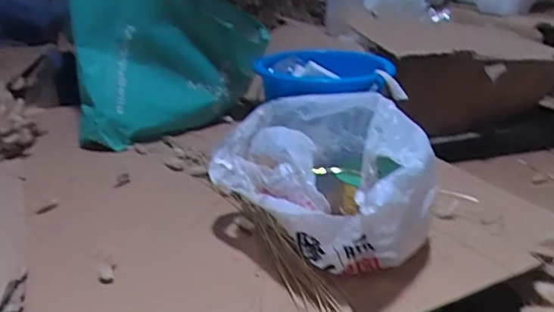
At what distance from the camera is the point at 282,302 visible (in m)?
0.55

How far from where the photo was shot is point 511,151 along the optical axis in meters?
1.25

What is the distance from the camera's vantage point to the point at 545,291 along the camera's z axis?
0.43 meters

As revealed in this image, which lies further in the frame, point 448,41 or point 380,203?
point 448,41

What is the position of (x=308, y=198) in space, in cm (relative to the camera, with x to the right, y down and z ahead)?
(3.6, 4.8, 58.2)

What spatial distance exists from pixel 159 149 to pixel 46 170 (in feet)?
0.66

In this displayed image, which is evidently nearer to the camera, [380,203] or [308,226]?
[380,203]

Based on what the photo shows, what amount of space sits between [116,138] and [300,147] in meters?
0.46

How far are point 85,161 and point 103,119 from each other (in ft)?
0.37

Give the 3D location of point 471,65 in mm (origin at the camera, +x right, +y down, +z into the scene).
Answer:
(400, -186, 1056)

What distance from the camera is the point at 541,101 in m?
1.25

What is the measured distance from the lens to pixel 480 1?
1512 millimetres

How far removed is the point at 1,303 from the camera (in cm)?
55.5

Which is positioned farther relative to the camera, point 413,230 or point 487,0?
point 487,0

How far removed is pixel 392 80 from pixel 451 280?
293mm

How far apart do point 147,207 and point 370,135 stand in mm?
387

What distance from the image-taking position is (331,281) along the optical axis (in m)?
0.58

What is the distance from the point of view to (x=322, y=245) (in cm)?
54.2

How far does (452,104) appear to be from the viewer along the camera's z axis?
1094 mm

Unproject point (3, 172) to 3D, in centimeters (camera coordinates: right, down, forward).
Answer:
(-47.7, 2.8, 89.7)

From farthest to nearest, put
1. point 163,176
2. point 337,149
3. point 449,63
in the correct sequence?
point 449,63, point 163,176, point 337,149

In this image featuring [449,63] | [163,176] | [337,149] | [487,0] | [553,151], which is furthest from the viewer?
[487,0]

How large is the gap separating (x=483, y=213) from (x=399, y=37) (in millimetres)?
750
